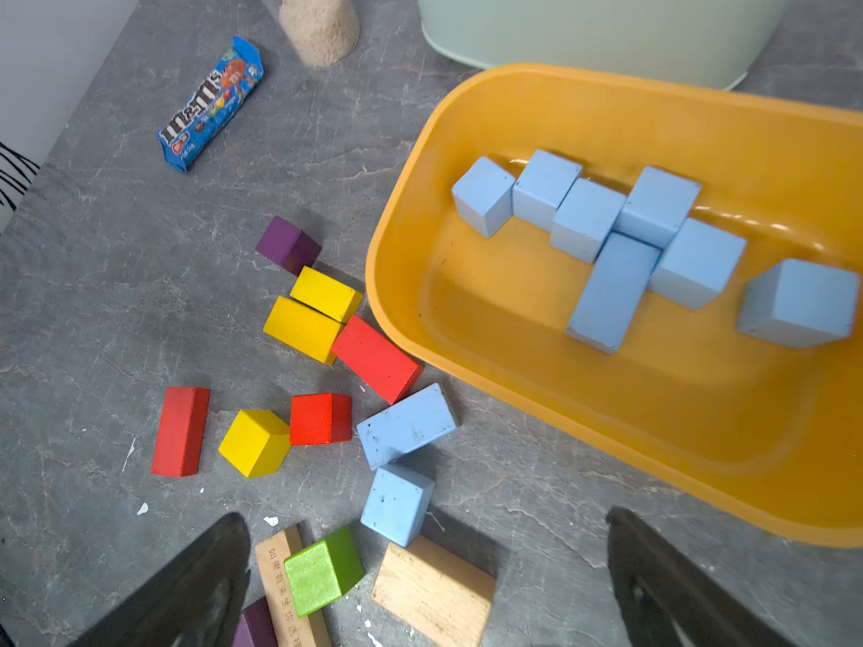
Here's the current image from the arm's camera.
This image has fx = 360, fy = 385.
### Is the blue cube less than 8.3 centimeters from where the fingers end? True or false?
False.

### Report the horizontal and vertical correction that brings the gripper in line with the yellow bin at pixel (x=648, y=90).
Move the gripper 10.8 centimeters to the right and 10.4 centimeters up.

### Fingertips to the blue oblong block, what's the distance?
I estimate 13.0 centimeters.

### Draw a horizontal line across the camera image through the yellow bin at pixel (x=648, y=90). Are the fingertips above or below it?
The fingertips appear below the yellow bin at pixel (x=648, y=90) in the camera image.

